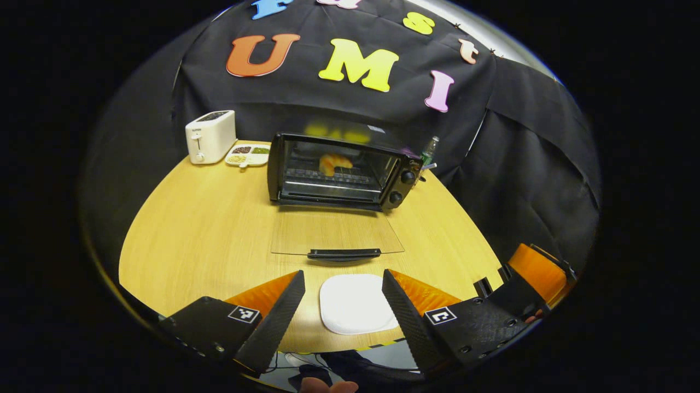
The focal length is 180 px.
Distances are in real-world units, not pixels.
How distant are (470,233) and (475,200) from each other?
551 mm

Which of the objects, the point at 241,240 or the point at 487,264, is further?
the point at 487,264

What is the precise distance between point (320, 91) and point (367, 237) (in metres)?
0.668

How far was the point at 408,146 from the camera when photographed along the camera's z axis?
0.849m

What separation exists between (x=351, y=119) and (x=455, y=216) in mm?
622

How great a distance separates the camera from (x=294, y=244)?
31.1 centimetres

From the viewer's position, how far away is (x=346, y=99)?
0.637 meters

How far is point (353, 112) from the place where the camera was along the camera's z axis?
2.240 ft

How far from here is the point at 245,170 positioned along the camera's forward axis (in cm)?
44.3

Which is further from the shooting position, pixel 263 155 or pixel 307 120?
pixel 307 120

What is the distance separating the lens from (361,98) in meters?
0.645

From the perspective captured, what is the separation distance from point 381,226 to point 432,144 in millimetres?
475

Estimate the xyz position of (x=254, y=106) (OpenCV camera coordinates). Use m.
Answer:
(-0.391, -0.443, 0.542)

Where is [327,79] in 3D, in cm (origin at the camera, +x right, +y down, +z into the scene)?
(-9.0, -57.9, 55.8)

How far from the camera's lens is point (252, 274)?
0.234m

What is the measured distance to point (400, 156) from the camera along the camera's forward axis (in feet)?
1.112

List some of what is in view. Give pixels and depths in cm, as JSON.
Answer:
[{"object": "white plate", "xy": [355, 303], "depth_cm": 24.0}]

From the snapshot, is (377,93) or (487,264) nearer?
(487,264)
